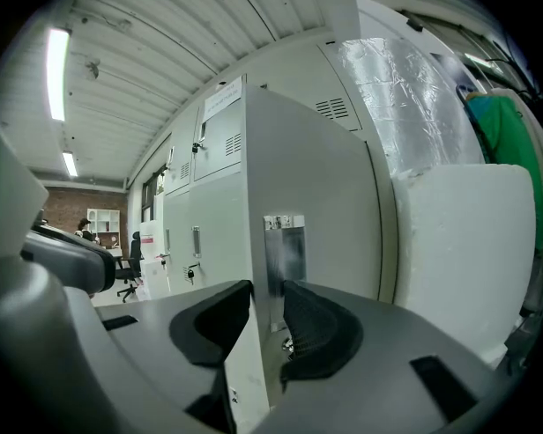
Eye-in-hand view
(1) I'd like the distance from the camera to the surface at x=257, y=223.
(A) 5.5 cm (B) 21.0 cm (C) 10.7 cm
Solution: C
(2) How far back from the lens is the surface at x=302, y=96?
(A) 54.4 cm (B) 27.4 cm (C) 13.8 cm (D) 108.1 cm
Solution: B
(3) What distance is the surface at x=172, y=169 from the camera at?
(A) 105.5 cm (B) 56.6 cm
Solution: B
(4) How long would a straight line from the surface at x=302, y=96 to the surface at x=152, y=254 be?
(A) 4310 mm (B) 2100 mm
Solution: B
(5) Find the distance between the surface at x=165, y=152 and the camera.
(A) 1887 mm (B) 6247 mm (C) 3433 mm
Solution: A
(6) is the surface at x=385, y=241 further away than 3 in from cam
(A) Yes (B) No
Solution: A
